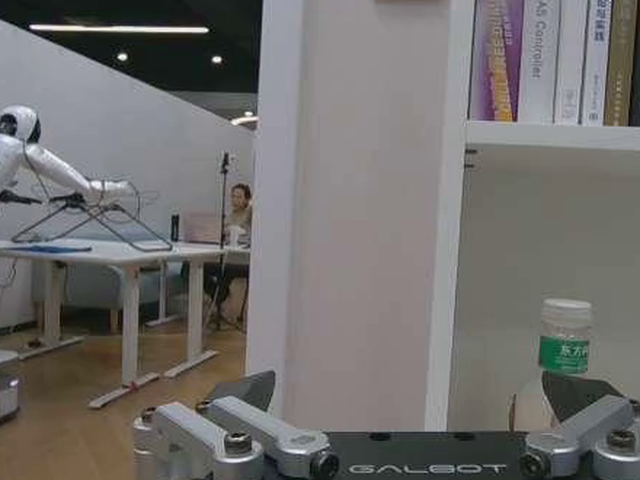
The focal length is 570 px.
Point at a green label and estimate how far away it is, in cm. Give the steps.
Location: (560, 355)
Opposite edges: (540, 353), (586, 358)
Size in the image = √((586 − 540)² + (358 − 353)²) = 46 px
Actual size ≈ 3.7 cm
Depth = focal length × actual size ÷ size in the image = 570 × 3.7 ÷ 46 = 45.8 cm
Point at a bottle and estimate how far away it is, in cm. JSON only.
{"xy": [563, 319], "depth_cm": 46.8}
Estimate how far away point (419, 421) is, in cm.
72.3
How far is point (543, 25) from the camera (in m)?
0.496
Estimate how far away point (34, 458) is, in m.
2.206
